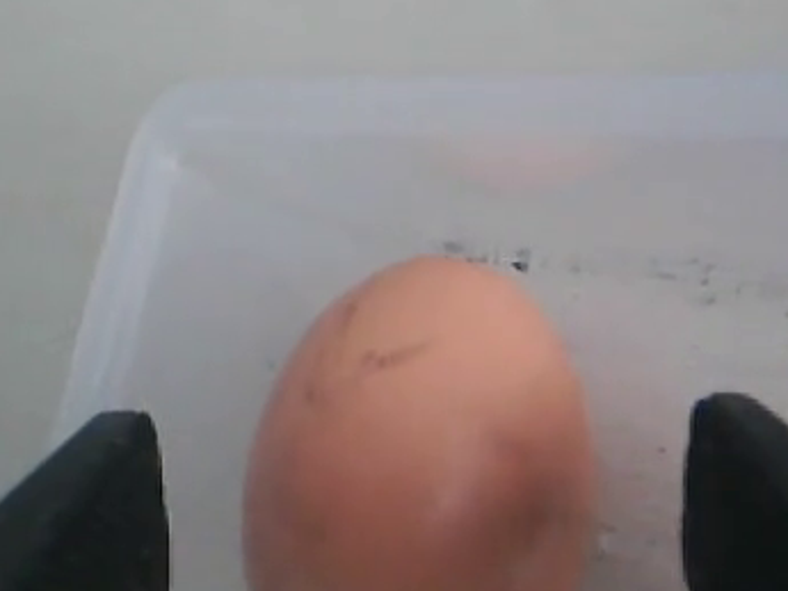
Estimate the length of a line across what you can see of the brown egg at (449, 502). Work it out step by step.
Actual span ≈ 4.2 cm
Endpoints: (243, 502), (597, 502)
Apparent span = 597 - 243 = 354 px
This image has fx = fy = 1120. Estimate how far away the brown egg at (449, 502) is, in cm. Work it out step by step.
Distance = focal length × actual span / apparent span = 1120 × 4.2 / 354 = 13.3 cm
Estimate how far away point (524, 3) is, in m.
0.189
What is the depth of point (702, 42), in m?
0.168
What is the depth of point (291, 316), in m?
0.185
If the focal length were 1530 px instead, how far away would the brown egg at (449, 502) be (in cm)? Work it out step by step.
Distance = focal length × actual span / apparent span = 1530 × 4.2 / 354 = 18.2 cm
